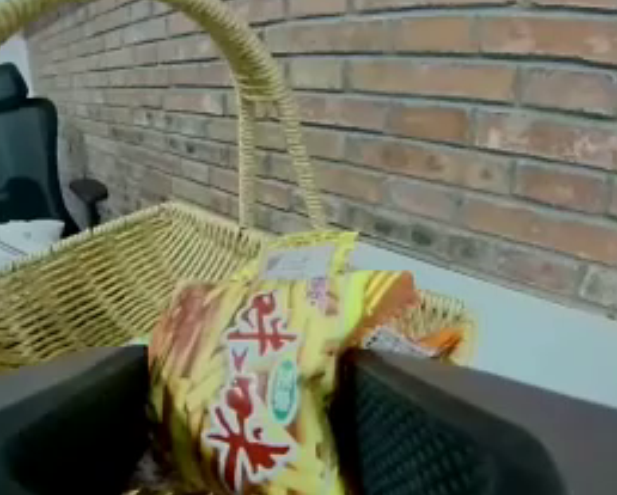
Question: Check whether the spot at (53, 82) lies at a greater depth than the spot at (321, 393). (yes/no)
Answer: Yes

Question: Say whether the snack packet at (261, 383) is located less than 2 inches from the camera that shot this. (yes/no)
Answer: No

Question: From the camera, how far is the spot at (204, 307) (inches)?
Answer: ~3.8 inches

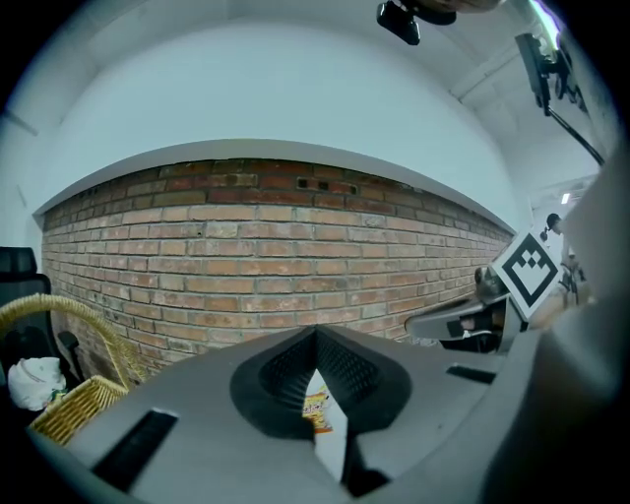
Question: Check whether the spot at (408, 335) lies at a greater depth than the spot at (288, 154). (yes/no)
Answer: Yes

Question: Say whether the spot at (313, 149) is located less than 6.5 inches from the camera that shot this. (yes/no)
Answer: No

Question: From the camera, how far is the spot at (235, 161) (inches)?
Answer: ~17.4 inches

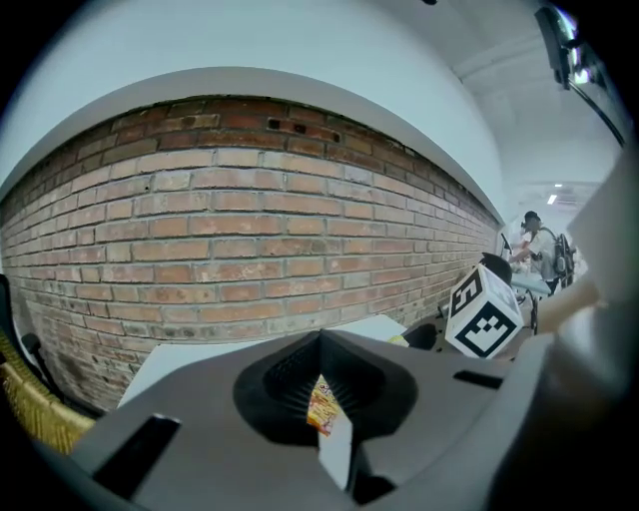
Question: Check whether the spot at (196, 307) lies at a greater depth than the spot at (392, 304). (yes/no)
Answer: No

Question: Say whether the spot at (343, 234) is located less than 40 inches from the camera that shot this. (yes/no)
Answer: Yes

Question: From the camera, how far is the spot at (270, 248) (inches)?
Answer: ~15.2 inches

